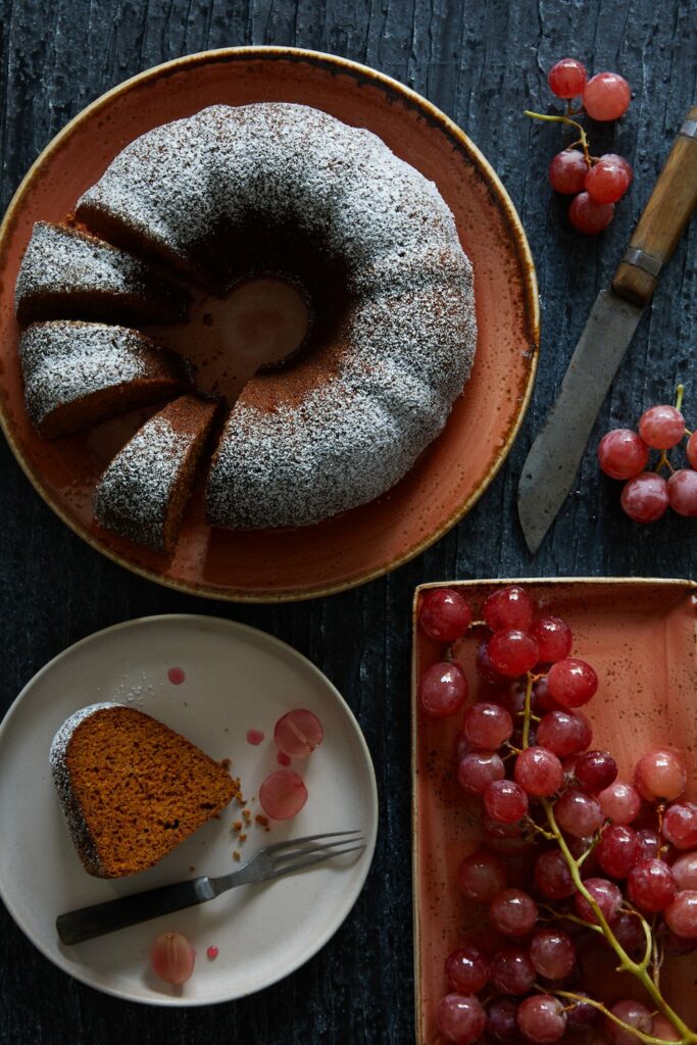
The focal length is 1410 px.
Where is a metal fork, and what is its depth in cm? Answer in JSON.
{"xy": [206, 885], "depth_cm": 78.7}
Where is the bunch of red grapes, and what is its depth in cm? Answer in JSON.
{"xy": [579, 163], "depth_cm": 80.3}
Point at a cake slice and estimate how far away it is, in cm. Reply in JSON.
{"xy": [132, 787], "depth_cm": 78.5}
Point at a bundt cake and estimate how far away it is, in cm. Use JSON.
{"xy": [345, 275], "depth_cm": 76.2}
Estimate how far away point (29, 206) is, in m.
0.78
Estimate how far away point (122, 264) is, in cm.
76.4
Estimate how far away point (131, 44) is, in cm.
81.2
